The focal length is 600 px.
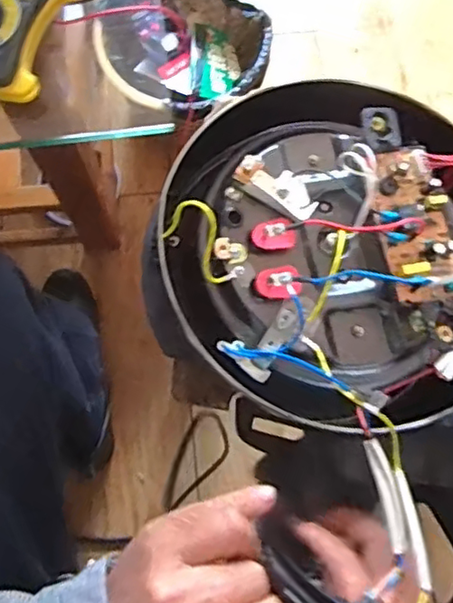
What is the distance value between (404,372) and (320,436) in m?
0.098

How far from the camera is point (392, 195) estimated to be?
1.533ft

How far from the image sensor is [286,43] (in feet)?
3.572

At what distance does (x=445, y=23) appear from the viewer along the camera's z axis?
109.0 cm

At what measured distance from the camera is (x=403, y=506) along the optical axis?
45.5 centimetres

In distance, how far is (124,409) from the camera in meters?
0.981

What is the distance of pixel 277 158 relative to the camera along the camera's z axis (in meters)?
0.497

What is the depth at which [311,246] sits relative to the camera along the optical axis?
0.502m

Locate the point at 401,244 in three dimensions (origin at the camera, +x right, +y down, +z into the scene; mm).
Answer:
(126, -49, 471)

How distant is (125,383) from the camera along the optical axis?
3.238 feet

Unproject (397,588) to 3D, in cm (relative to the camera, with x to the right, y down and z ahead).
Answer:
(9.8, 16.3, 44.8)

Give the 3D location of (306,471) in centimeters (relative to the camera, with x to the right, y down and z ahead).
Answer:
(5.8, 12.5, 55.3)

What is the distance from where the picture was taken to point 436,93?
3.590ft
